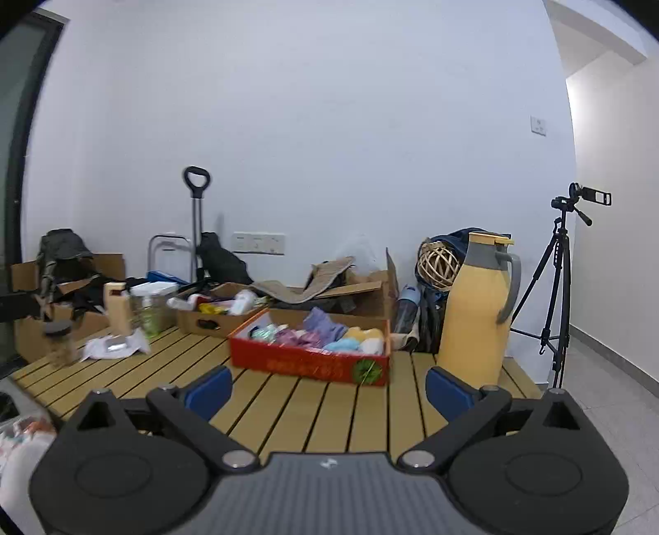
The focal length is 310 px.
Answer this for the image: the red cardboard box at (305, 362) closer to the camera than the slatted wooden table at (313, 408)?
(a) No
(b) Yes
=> (a) No
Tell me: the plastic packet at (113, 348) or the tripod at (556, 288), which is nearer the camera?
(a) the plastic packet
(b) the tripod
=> (a) the plastic packet
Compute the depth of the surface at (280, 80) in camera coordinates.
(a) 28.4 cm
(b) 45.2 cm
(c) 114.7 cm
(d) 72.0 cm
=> (c) 114.7 cm
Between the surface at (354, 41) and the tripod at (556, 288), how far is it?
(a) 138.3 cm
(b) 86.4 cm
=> (a) 138.3 cm
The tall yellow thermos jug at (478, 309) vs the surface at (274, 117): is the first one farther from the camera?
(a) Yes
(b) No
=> (b) No
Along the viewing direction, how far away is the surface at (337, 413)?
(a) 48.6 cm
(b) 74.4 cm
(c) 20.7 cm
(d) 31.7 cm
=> (a) 48.6 cm
